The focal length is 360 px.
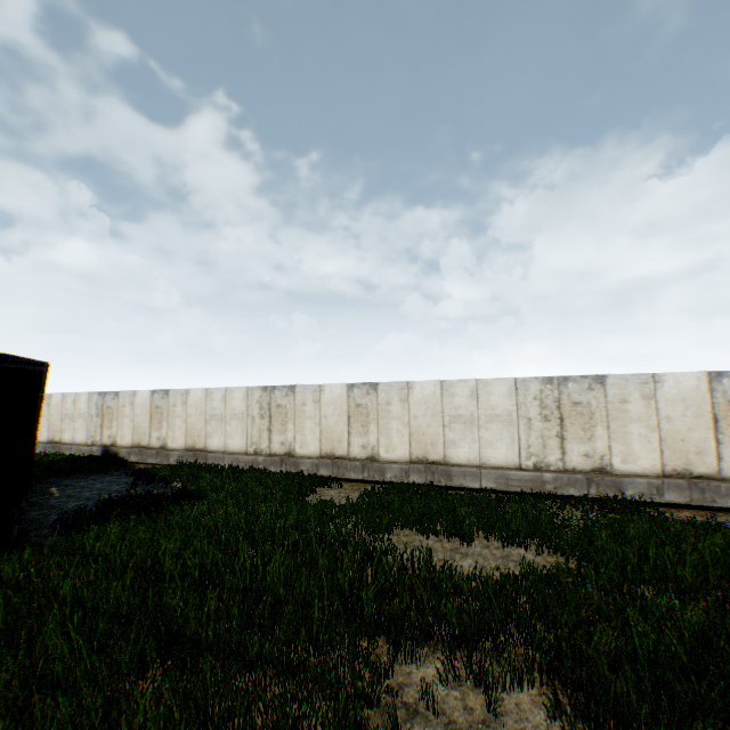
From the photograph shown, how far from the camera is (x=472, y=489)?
41.3 ft

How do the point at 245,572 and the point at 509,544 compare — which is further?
the point at 509,544

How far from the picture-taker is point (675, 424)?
10258 millimetres

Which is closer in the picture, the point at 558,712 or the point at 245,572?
the point at 558,712

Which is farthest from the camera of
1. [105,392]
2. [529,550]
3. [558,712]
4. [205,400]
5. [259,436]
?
[105,392]

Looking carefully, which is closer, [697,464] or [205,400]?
[697,464]

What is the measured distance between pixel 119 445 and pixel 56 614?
16.5 metres

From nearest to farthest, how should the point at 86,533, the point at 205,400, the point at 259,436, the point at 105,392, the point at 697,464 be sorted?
the point at 86,533 → the point at 697,464 → the point at 259,436 → the point at 205,400 → the point at 105,392

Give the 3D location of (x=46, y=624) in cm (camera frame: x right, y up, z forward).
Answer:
(-410, -334, 470)

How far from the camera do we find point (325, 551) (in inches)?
255

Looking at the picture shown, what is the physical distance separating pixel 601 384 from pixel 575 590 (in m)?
7.09

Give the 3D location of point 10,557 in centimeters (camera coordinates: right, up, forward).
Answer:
(-708, -384, 729)

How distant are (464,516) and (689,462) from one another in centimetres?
665

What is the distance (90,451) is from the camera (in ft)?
65.5

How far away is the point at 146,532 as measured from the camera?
828cm

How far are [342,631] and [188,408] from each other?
1515cm

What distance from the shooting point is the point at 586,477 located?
11.0 metres

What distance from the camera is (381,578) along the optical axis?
241 inches

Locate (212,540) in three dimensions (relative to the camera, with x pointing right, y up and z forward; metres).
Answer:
(-3.00, -3.44, 7.18)

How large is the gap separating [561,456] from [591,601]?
6.91 m

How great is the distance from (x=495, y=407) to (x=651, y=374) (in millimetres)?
4410

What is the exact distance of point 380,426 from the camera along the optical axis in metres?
13.6

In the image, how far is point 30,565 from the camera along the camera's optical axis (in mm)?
6523
